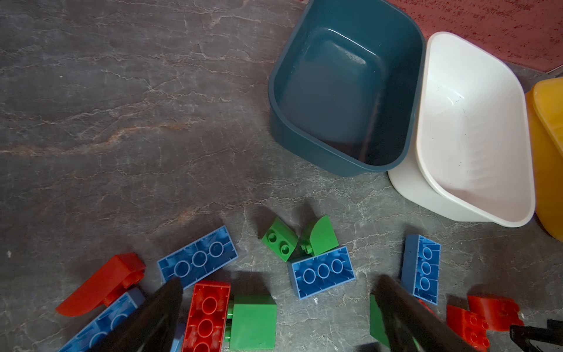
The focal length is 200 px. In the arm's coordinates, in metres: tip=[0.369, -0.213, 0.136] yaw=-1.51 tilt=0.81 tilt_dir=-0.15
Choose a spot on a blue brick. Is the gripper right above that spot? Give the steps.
Blue brick: pixel (198, 259)
Where the gripper would land: (252, 265)
Gap right in the picture ≈ -0.053 m
Gap up in the picture ≈ 0.007 m
Picture right, in the arm's axes = (cos(yaw), sin(yaw)) = (cos(-1.51), sin(-1.51)) = (0.061, -0.998)
Picture up, in the arm's axes = (-sin(yaw), cos(yaw)) = (0.998, 0.061)
Move = gap right × picture right + gap up × picture up = -0.053 × (0.061, -0.998) + 0.007 × (0.998, 0.061) = (0.004, 0.053) m
Goal = tip + move = (0.369, -0.213) + (0.004, 0.053) = (0.373, -0.160) m
Length of the move = √(0.004² + 0.053²) = 0.053 m
Lined up (within 0.02 m)? 0.053 ≥ 0.02, so no
